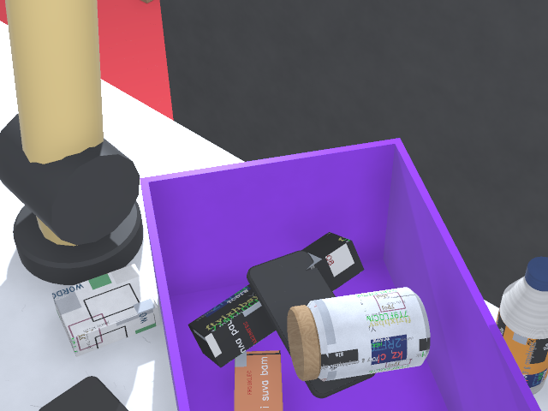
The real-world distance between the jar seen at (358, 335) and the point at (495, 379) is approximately 117mm.
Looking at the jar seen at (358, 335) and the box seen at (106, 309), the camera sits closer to the jar.
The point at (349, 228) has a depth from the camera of 951mm.
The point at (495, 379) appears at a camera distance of 717mm.
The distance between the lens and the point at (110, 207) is 944mm.
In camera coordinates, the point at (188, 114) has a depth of 1836mm.
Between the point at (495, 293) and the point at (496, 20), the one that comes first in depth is the point at (496, 20).
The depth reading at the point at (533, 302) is 789mm.
